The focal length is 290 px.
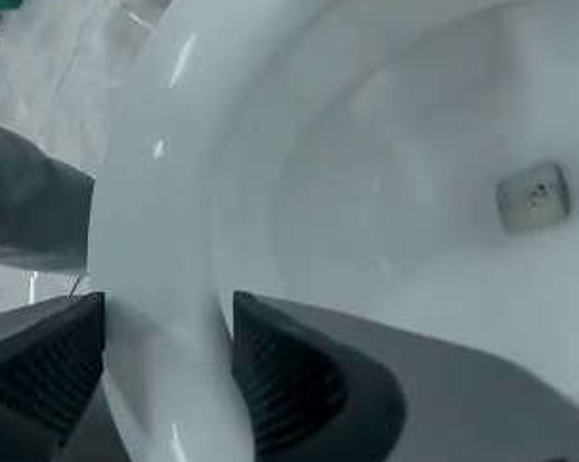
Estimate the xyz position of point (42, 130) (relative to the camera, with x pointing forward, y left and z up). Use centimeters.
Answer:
(87.3, 103.5, 39.2)

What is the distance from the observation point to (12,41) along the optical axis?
118.3 cm

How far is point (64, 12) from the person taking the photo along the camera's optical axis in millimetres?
908

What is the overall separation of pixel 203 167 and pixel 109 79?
3.147 ft

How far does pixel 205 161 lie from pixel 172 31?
5.2 cm

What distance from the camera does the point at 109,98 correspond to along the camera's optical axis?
0.729 m

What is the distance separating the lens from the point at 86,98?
77.5 cm

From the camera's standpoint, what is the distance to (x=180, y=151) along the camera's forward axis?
9.6 centimetres

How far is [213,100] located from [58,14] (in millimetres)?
1833

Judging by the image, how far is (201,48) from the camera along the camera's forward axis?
87 mm

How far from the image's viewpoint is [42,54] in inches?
37.21

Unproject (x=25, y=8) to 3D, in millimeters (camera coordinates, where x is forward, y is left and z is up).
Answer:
(1175, 2004, 1756)

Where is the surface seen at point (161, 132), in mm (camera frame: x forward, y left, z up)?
(92, 45, 35)

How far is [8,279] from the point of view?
91.4 cm

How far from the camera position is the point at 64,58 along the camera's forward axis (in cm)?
85.9
